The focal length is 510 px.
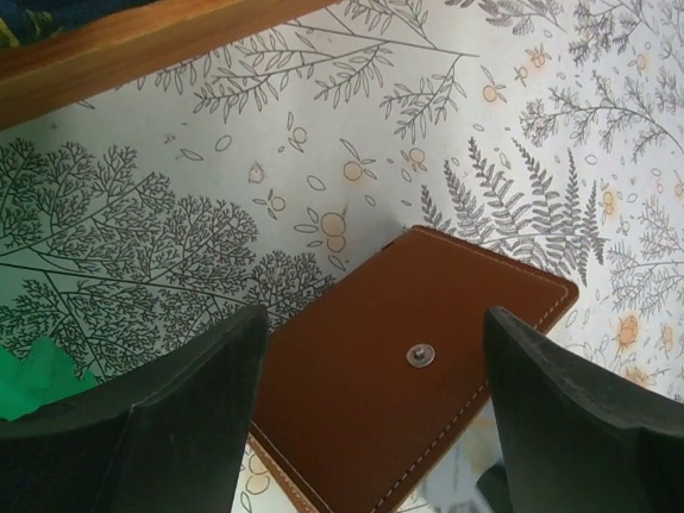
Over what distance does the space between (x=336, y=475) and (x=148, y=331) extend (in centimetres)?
8.5

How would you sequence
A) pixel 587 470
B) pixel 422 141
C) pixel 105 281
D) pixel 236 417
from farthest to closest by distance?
pixel 422 141 → pixel 105 281 → pixel 236 417 → pixel 587 470

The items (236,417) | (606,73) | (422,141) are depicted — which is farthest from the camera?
(606,73)

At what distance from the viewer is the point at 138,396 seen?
84mm

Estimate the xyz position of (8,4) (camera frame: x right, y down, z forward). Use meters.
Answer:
(-0.063, -0.048, 0.101)

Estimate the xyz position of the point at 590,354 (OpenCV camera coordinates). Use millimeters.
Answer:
(145, 57, 286)

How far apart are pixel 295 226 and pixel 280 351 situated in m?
0.051

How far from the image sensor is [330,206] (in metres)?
0.208

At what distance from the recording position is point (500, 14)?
0.248 m

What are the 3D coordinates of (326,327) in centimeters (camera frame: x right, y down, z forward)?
(-0.5, 2.5, 17.9)

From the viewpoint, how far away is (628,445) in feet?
0.202

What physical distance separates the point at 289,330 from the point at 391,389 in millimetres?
48

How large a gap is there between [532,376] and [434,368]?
0.174ft

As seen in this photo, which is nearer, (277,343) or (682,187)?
(277,343)

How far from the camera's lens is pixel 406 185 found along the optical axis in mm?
225

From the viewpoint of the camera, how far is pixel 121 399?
0.274ft

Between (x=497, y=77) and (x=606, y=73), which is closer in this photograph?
(x=497, y=77)

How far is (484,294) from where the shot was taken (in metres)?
0.169

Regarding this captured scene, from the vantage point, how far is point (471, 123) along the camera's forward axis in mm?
241

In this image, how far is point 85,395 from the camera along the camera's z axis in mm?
86

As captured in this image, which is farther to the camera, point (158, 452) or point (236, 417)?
point (236, 417)

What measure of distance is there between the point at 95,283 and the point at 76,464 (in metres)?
0.122

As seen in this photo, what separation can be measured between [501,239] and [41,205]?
0.194 metres
